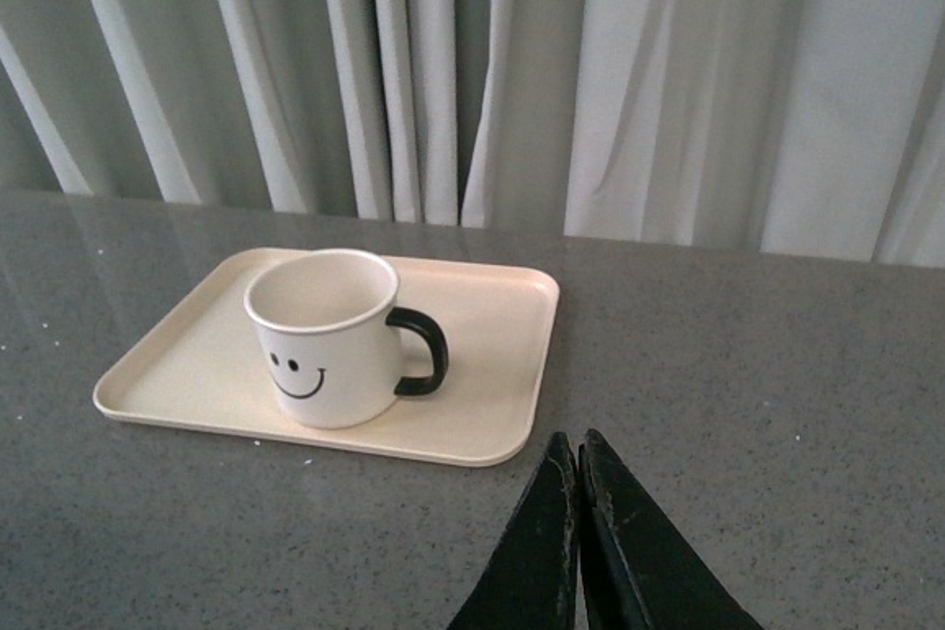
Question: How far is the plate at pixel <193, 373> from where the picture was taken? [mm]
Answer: 476 mm

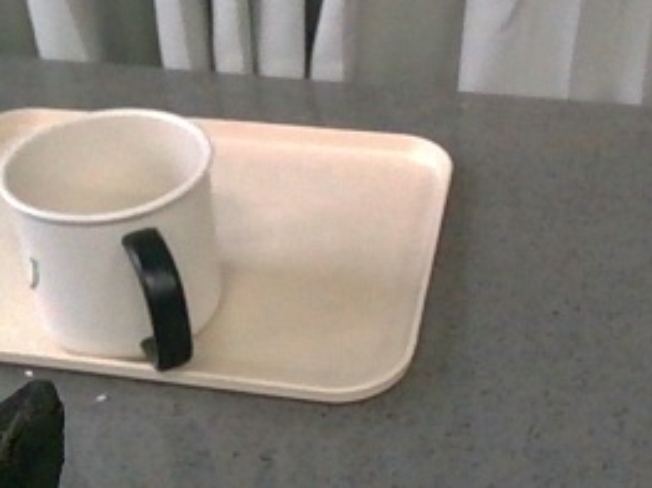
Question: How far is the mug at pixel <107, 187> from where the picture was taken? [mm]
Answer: 497 mm

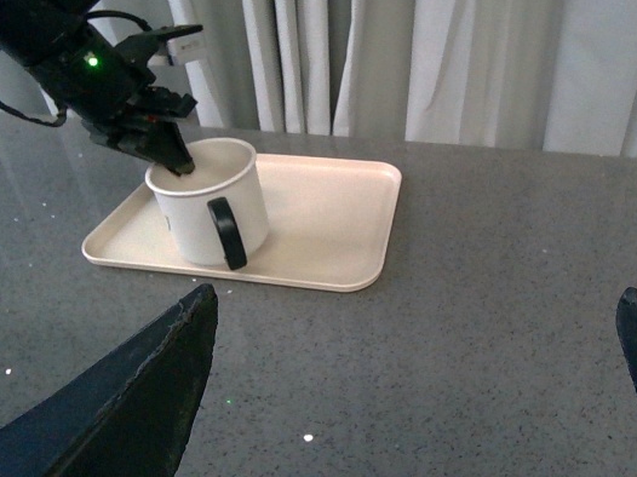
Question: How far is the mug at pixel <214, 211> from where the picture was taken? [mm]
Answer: 407 mm

